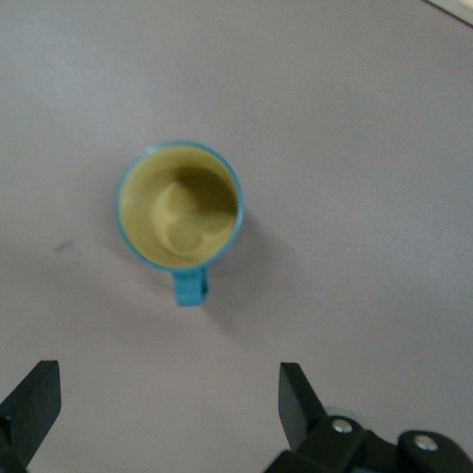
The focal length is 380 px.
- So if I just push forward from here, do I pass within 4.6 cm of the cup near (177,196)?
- no
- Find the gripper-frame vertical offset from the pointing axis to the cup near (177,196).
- up 8.6 cm
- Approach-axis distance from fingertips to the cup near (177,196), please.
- approximately 17.9 cm
